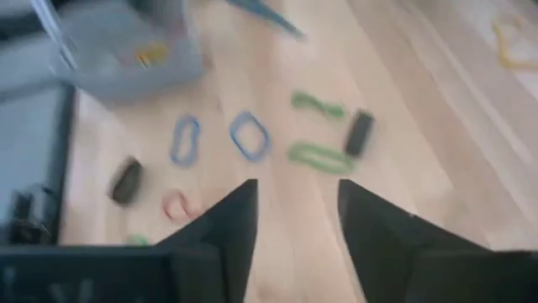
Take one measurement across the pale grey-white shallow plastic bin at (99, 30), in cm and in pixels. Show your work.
True size ≈ 20.2 cm
Opposite edges: (57, 51), (198, 51)
Size in pixels = 198 - 57 = 141 px
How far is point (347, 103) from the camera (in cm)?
36.5
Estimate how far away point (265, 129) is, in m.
0.365
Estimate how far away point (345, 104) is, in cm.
36.5
